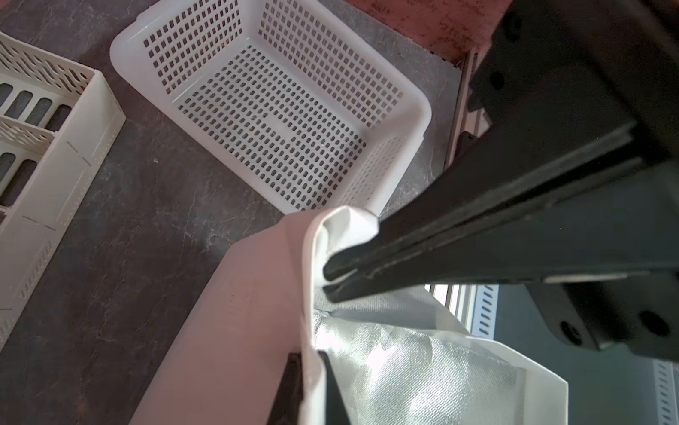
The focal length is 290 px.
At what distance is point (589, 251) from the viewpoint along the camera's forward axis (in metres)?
0.07

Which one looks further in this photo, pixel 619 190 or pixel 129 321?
pixel 129 321

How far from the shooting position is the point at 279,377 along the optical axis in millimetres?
103

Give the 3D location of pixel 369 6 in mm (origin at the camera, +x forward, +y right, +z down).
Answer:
(642, 63, -432)

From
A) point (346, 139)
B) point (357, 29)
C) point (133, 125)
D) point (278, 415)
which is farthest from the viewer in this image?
point (357, 29)

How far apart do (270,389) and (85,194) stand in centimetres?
37.7

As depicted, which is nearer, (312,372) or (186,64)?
(312,372)

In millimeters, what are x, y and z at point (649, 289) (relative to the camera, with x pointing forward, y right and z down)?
(95, 88, 20)

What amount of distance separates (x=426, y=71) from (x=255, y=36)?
348mm

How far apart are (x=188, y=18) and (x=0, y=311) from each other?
36.7 cm

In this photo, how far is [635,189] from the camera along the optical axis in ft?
0.22

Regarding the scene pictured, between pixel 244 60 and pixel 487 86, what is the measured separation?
17.54 inches

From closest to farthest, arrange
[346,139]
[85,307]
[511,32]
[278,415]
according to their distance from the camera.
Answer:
[278,415], [511,32], [85,307], [346,139]

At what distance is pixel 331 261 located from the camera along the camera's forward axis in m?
0.09

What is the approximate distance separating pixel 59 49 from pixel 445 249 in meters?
0.55

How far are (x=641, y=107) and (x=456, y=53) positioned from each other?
719 millimetres

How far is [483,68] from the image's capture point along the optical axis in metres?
0.10

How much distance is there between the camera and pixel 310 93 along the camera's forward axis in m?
0.48

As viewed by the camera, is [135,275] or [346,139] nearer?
[135,275]

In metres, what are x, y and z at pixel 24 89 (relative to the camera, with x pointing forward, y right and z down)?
(0.324, -0.407, -0.148)

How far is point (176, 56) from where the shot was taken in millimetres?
362

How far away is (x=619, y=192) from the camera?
0.07 metres

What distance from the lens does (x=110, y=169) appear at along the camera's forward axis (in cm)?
34.5
